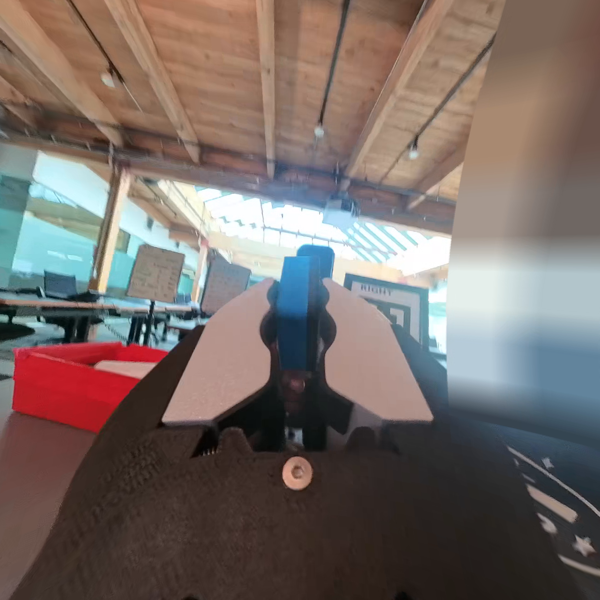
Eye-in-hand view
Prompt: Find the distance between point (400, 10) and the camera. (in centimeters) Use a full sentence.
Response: The depth of point (400, 10) is 197.4 centimeters.

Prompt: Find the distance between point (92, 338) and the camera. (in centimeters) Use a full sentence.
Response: The depth of point (92, 338) is 401.1 centimeters.

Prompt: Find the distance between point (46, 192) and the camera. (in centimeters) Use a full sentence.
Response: The depth of point (46, 192) is 440.6 centimeters.

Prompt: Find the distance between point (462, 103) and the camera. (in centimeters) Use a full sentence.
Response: The depth of point (462, 103) is 264.8 centimeters.

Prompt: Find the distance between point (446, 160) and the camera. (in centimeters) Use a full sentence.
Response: The depth of point (446, 160) is 349.7 centimeters.

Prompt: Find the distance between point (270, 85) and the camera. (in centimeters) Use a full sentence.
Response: The depth of point (270, 85) is 255.1 centimeters.

